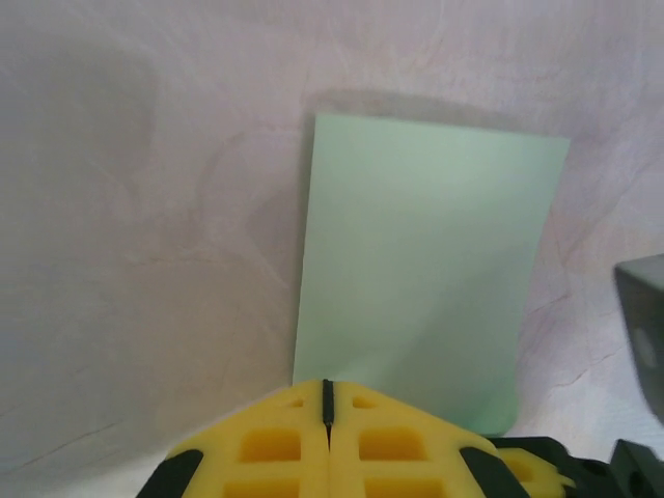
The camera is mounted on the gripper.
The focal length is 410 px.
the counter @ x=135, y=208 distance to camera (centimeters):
7.3
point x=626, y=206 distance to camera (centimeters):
17.0
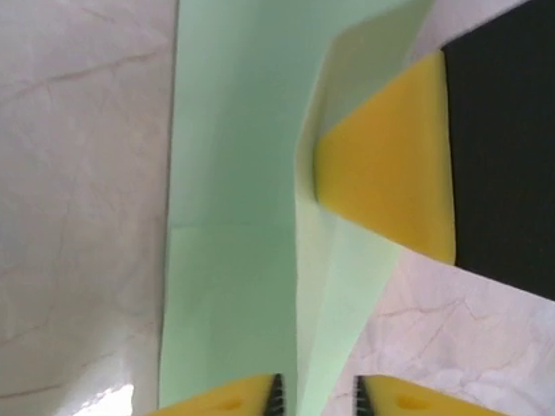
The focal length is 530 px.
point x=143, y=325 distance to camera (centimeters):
11.2
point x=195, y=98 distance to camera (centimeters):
12.0
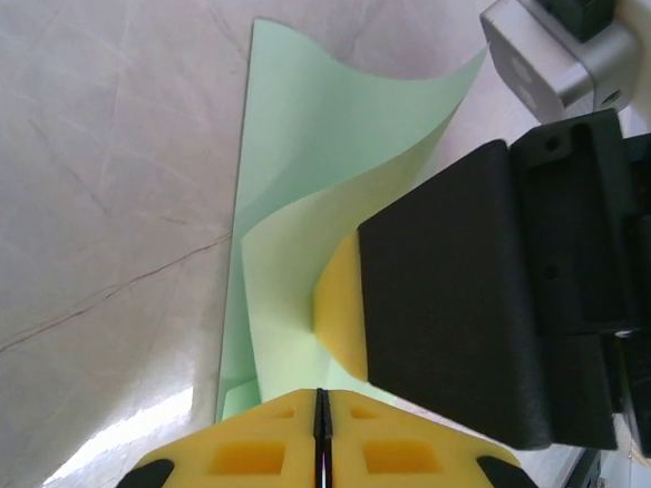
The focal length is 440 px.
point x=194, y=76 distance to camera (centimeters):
10.5
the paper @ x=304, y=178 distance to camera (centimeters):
13.3
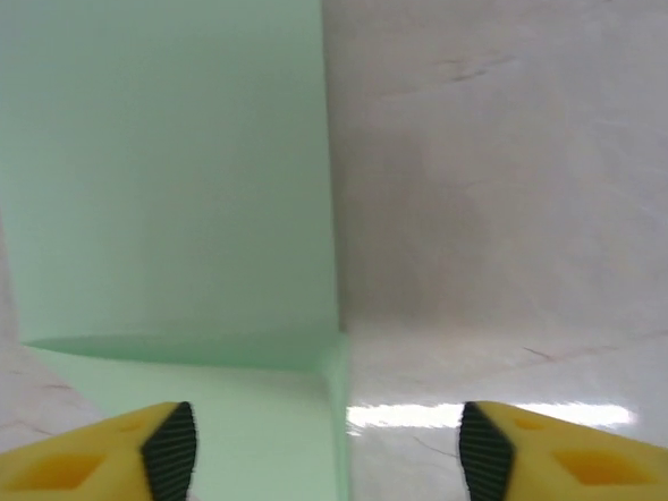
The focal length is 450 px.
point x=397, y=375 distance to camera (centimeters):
13.0
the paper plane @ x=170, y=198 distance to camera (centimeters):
12.6
